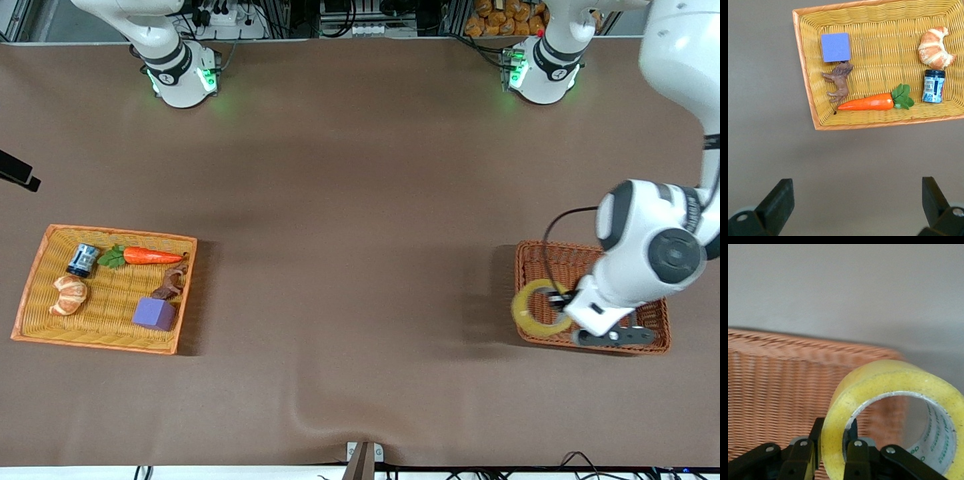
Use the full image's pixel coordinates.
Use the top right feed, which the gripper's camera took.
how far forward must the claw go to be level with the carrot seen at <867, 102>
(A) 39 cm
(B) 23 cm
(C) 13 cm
(A)
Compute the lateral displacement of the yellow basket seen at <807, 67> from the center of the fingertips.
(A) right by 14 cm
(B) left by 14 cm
(B)
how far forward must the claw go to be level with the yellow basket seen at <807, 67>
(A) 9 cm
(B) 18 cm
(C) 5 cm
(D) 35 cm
(D)
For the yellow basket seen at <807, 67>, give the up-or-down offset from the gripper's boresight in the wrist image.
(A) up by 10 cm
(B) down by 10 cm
(A)
